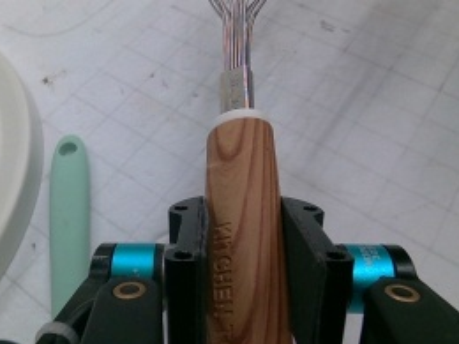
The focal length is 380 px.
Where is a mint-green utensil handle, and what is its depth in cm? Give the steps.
Pixel: (67, 182)
Edge pixels: (50, 225), (89, 225)
Size in pixels = 89 − 50 = 39 px
Real size ≈ 1.5 cm
Distance = focal length × real size / size in pixels = 380 × 1.5 / 39 = 14.6 cm
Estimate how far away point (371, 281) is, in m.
0.073
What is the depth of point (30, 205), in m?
0.153
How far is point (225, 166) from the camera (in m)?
0.090
